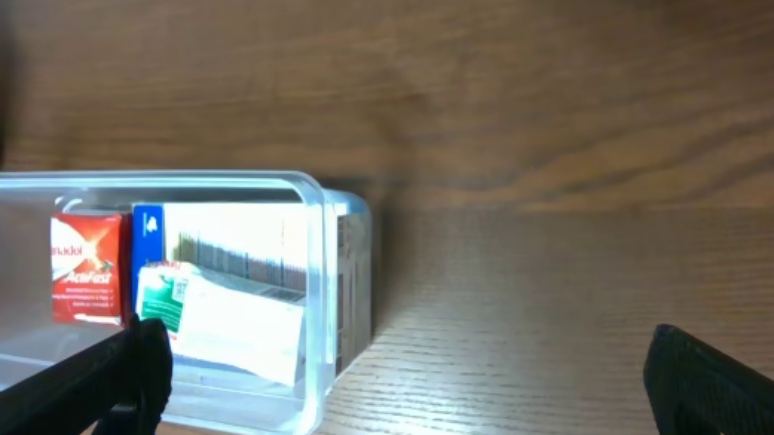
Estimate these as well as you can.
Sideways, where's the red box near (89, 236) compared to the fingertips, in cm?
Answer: 21.9cm to the left
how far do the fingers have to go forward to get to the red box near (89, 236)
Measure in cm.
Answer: ~21.0cm
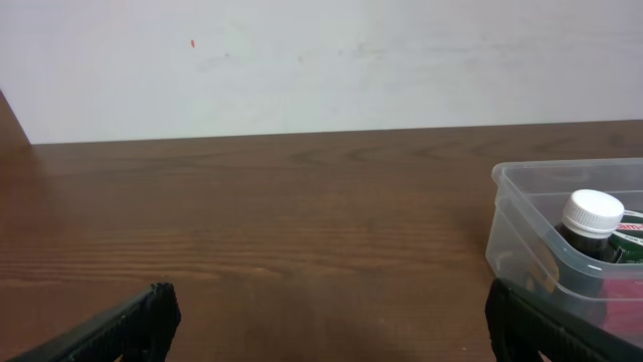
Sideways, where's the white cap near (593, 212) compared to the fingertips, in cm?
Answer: 17.3cm to the right
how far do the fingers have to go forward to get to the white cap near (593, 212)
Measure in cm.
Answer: ~10.7cm
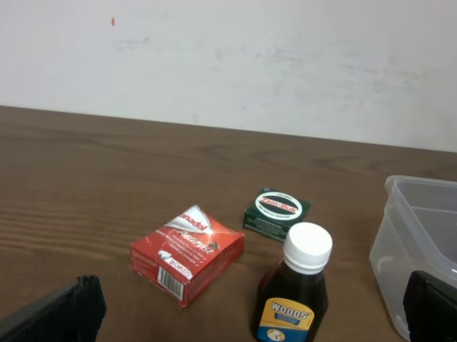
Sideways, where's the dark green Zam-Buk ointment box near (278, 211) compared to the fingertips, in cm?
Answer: 3.6cm to the right
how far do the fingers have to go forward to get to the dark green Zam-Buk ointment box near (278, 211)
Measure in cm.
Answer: ~24.4cm
